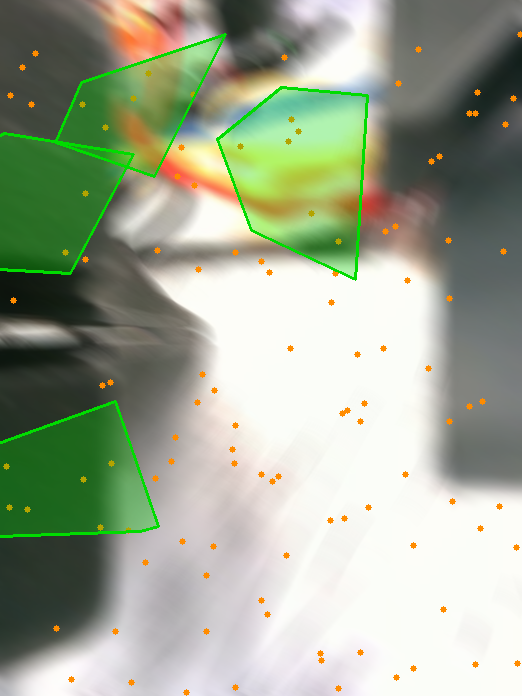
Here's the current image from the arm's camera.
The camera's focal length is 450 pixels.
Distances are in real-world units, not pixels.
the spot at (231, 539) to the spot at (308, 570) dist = 0.019 metres
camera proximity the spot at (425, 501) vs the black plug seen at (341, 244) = the spot at (425, 501)
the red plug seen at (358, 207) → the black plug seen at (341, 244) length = 0.014 metres
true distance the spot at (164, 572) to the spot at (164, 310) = 0.059 metres
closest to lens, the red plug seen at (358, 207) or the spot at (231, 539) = the spot at (231, 539)
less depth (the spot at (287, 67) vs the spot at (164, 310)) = the spot at (164, 310)
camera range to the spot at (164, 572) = 0.100 metres
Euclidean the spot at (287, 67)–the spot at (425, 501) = 0.403 metres
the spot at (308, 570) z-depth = 0.091 metres
